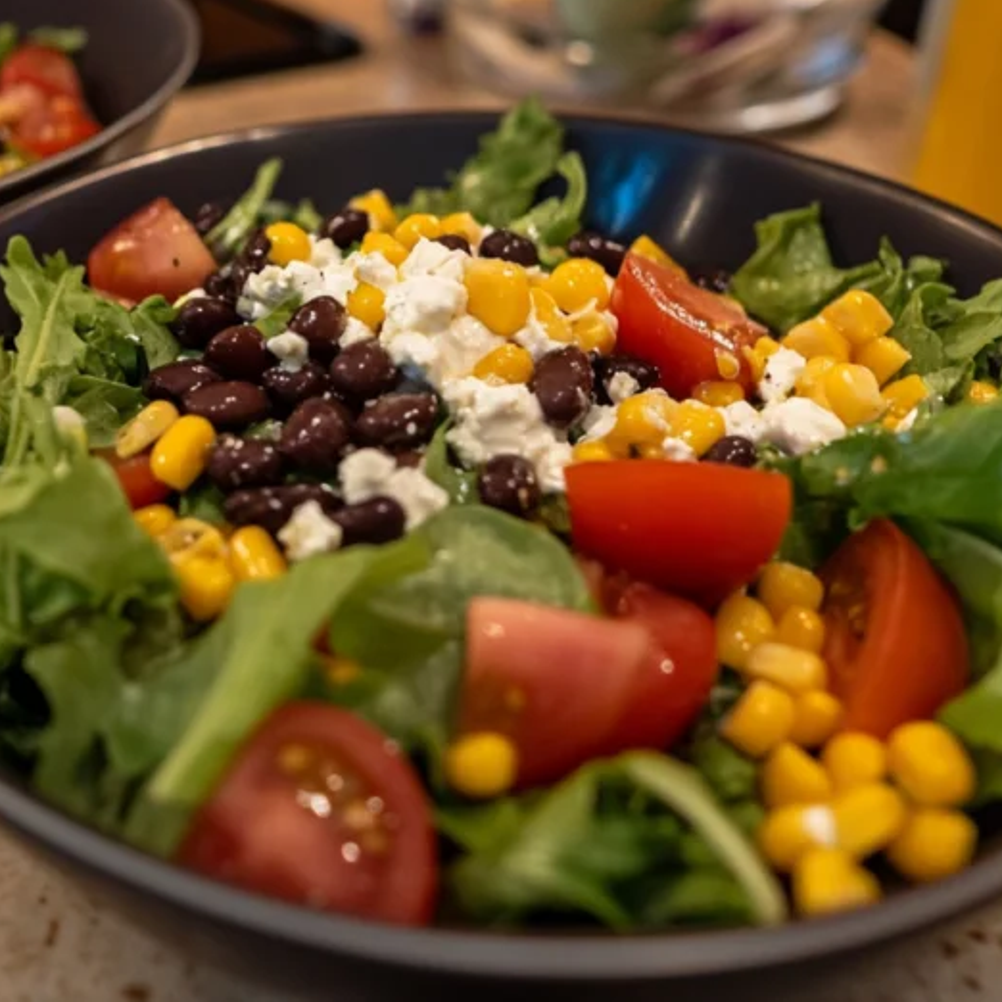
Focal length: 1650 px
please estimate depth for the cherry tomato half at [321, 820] 9.7 inches.
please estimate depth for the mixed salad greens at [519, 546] 11.1 inches.
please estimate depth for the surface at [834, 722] 10.8 inches.
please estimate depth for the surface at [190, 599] 11.2 inches.
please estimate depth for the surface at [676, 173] 15.5 inches.
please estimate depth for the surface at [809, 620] 11.4 inches.
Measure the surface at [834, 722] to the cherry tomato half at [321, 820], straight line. 3.5 inches.
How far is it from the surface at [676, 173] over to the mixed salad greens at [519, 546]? 5.7 inches.
